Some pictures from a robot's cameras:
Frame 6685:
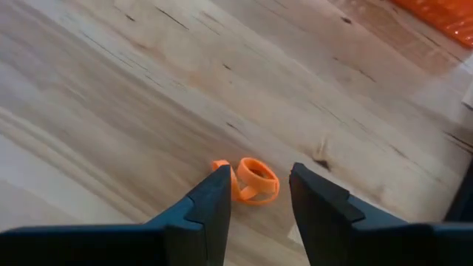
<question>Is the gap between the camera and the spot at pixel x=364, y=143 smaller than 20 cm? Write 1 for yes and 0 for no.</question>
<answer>1</answer>
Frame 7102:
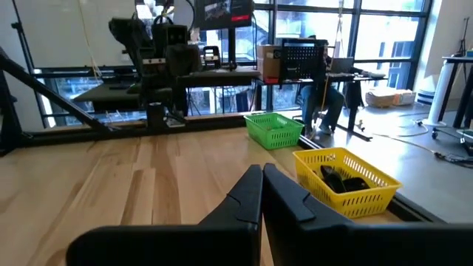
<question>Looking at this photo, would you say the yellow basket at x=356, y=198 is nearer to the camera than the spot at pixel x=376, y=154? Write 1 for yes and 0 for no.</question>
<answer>1</answer>
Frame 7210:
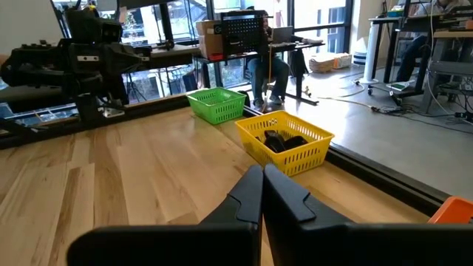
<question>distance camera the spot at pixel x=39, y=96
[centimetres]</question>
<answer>84.8</answer>
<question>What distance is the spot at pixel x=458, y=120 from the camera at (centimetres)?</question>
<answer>236.5</answer>
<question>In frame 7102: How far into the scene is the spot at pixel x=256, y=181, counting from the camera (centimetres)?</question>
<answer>8.4</answer>
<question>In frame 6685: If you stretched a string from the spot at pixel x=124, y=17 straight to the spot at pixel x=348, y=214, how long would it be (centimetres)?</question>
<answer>13.9</answer>
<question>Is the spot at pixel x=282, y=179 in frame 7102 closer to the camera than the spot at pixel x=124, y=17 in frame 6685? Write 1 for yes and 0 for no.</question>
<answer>1</answer>
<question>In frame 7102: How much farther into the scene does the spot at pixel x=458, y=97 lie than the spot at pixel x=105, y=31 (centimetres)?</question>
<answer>66.2</answer>
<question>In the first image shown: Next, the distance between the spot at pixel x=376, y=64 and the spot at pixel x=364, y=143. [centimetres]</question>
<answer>5.1</answer>
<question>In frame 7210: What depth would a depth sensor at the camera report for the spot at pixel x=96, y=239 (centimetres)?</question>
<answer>3.4</answer>
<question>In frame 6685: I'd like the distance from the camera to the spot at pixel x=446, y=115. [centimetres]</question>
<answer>15.5</answer>
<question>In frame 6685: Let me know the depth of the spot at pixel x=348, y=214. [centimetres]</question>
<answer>6.2</answer>
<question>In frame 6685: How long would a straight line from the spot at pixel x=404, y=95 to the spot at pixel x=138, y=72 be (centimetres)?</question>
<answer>16.0</answer>
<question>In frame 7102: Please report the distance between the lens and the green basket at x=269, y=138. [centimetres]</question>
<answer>59.5</answer>
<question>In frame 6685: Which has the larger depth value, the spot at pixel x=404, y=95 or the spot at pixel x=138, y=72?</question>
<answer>spot at pixel x=404, y=95</answer>
